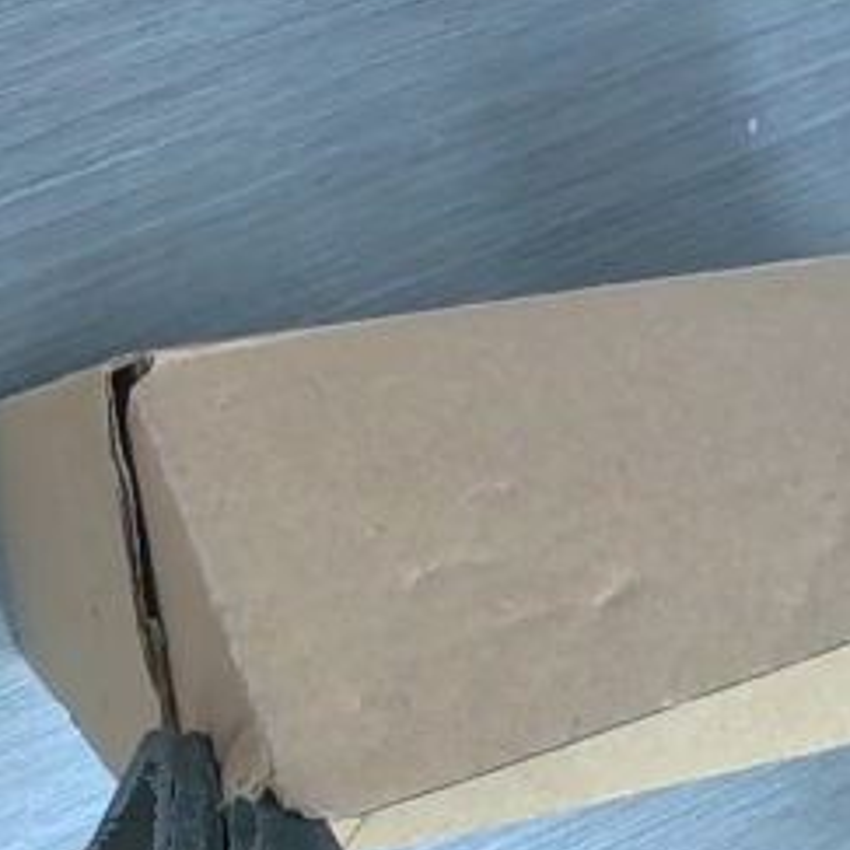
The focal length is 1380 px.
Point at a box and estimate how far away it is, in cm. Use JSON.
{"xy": [470, 568], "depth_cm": 13.9}
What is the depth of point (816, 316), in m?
0.170
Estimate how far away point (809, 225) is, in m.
0.377
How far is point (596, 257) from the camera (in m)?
0.361
